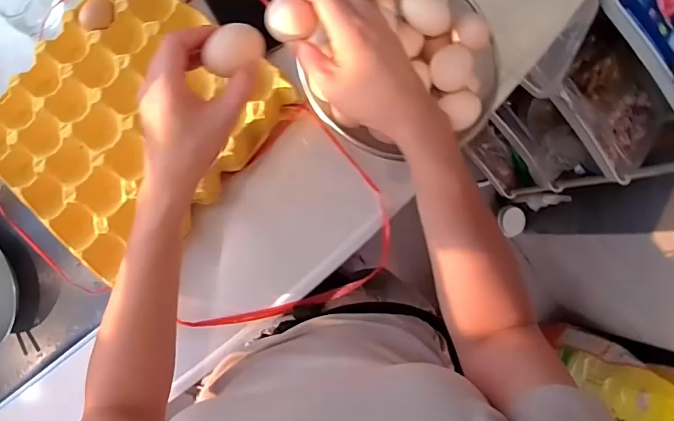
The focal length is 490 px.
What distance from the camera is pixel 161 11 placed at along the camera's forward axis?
48.0 cm

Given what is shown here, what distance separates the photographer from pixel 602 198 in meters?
1.102

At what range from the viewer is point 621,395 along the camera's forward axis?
108.3 cm

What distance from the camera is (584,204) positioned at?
1238 mm

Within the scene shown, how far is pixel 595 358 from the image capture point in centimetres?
125.0

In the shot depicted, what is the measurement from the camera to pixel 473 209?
35.8 cm

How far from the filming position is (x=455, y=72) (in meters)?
0.466

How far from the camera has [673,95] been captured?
2.004 feet

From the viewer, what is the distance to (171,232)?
0.347m
